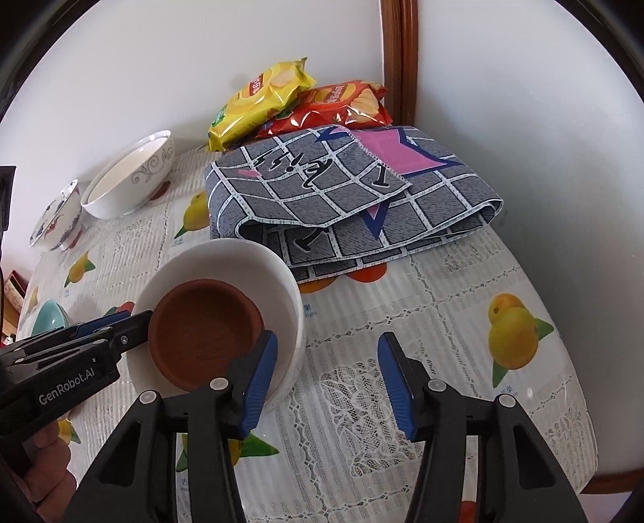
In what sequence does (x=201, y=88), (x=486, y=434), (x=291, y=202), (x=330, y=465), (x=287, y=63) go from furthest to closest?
1. (x=201, y=88)
2. (x=287, y=63)
3. (x=291, y=202)
4. (x=330, y=465)
5. (x=486, y=434)

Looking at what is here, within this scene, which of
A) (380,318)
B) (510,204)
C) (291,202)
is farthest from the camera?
(510,204)

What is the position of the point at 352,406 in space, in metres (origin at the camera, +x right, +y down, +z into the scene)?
(0.017, 0.086, 0.145)

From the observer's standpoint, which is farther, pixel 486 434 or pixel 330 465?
pixel 330 465

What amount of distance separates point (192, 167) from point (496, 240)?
1.445 ft

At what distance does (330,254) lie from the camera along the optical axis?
0.618 feet

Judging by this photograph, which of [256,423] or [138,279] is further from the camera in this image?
[138,279]

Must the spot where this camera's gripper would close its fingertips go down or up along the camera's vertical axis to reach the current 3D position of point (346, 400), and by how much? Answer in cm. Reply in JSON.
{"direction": "down", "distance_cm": 4.6}

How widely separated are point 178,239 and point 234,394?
0.236 metres

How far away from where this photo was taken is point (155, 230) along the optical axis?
0.259 metres

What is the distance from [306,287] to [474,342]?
139 millimetres

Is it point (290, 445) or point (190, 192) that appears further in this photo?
point (190, 192)

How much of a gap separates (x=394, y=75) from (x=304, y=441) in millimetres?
584

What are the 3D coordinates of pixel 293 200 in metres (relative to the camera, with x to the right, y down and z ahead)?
(-0.029, -0.062, 0.202)

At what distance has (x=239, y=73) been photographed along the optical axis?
322 mm

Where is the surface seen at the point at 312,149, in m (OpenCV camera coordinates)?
(-0.016, -0.130, 0.235)

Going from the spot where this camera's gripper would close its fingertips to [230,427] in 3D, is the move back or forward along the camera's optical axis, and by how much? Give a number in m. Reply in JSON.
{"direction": "back", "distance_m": 0.068}

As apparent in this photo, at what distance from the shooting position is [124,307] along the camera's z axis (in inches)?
7.89

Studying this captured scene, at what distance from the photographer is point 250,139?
0.335m

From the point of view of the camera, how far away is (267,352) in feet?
0.326

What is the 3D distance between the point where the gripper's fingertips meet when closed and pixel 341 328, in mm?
48

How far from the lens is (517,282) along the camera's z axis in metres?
0.178

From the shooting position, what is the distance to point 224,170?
219mm

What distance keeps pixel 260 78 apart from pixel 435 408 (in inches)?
16.41

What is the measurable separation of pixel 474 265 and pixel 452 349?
3.27 inches

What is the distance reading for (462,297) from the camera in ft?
0.589

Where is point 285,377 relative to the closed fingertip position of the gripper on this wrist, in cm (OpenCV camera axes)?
(-2.0, 1.0, -2.4)
